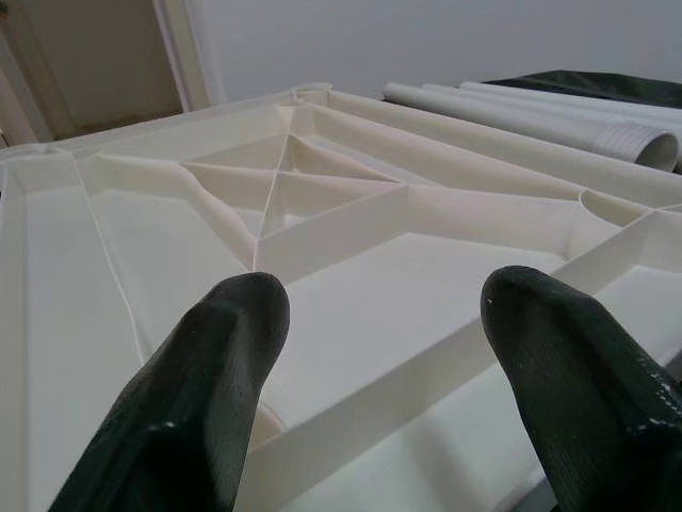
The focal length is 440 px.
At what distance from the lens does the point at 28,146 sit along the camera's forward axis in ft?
1.214

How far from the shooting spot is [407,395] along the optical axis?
0.453 feet

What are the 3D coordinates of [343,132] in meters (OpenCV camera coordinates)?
(0.000, -0.126, 0.443)

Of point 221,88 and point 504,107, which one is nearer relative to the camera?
point 504,107

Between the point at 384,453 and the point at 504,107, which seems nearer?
the point at 384,453

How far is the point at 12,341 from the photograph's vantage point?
0.181m

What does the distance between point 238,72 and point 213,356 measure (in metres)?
0.641

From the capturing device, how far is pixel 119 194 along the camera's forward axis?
0.344 meters

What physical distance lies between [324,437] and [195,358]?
7.3 centimetres

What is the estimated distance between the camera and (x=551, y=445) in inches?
2.89

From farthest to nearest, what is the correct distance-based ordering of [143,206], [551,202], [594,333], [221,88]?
1. [221,88]
2. [143,206]
3. [551,202]
4. [594,333]

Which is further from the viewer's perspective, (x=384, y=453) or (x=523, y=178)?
(x=523, y=178)

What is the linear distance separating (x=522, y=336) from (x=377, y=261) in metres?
0.148

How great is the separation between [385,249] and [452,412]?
0.383 feet

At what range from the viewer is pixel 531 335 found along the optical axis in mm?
81

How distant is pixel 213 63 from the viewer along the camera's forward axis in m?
0.673

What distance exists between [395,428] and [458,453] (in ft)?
0.069

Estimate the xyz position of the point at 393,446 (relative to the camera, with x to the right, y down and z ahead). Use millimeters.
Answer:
(16, 59, 133)

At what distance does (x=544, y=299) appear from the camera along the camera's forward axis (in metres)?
0.077

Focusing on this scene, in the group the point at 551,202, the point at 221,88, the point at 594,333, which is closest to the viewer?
the point at 594,333

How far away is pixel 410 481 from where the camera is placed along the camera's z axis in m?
0.120

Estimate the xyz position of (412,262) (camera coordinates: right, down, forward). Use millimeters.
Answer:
(36, 4, 227)
